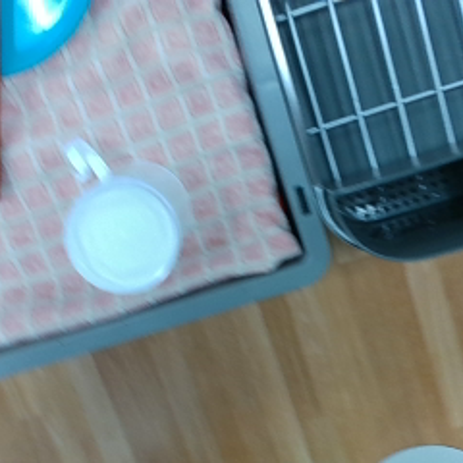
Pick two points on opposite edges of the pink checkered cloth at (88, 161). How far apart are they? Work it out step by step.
Actual size ≈ 18.1 cm
Opposite edges: (55, 56), (134, 308)
Size in pixels = √((134 - 55)² + (308 - 56)²) = 264 px
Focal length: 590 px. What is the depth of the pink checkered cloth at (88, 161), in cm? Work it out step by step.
Depth = focal length × actual size / size in pixels = 590 × 18.1 / 264 = 40.5 cm
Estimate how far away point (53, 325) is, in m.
0.417
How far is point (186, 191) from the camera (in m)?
0.415
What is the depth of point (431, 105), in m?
0.457
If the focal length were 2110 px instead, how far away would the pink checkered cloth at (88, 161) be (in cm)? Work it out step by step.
Depth = focal length × actual size / size in pixels = 2110 × 18.1 / 264 = 144.7 cm
